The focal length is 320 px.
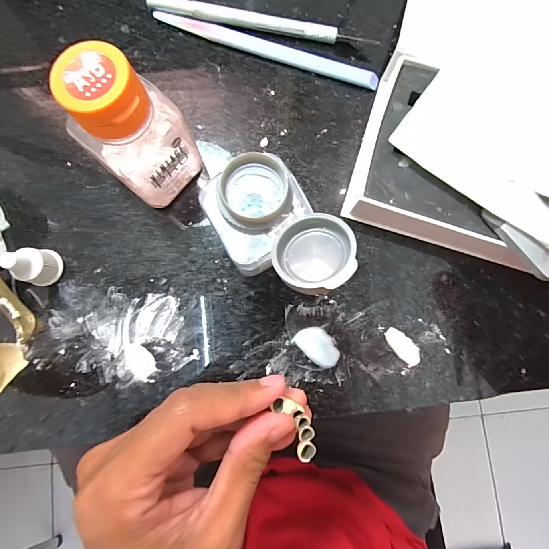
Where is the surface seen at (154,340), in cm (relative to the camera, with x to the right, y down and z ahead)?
(-6.5, 3.6, 17.4)

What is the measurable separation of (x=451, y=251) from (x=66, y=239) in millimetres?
219

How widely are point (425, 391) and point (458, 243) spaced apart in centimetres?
8.5

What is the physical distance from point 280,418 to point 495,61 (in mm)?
216

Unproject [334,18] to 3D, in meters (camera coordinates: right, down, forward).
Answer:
(0.037, -0.159, 0.199)

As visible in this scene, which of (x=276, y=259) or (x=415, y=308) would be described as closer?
(x=276, y=259)

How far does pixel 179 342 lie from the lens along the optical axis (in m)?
0.175

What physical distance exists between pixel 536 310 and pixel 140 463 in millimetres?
212

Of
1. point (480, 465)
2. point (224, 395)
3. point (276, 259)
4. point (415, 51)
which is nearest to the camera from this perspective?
point (276, 259)

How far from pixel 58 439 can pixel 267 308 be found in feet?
0.424

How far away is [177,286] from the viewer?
0.585 ft

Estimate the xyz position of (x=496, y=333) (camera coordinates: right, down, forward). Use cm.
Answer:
(12.3, 3.3, 17.8)

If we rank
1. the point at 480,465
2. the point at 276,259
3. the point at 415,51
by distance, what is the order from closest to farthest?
the point at 276,259 → the point at 415,51 → the point at 480,465

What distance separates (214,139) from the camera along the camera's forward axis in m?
0.189

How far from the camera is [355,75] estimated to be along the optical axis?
192mm

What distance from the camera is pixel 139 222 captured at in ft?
0.597

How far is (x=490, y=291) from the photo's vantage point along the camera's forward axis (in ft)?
0.592

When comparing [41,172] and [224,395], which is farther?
[41,172]

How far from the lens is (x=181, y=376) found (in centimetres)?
17.3

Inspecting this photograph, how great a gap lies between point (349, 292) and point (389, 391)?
0.057 metres

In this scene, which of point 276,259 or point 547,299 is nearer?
point 276,259

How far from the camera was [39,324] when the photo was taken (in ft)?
0.548

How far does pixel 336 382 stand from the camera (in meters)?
0.174
